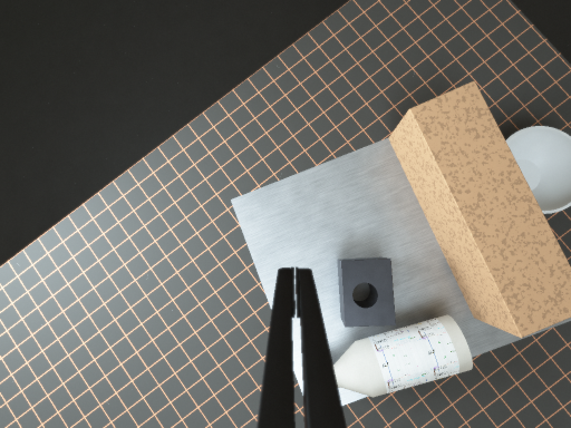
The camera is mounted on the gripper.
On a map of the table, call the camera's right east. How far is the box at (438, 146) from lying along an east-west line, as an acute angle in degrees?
around 67°

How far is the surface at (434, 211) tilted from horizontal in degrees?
around 90°

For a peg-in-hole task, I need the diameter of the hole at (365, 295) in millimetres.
around 29 mm

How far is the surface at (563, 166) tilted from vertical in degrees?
around 38°

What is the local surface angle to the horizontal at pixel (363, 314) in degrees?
around 0°

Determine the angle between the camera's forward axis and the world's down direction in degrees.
around 7°

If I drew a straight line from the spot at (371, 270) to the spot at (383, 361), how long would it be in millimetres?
around 102 mm

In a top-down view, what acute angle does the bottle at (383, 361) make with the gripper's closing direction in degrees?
around 17°

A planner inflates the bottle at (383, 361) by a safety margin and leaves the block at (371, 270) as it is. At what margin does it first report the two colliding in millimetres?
around 12 mm

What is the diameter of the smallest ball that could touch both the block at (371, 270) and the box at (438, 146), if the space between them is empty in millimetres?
around 74 mm

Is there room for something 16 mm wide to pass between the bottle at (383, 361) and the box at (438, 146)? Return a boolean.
true

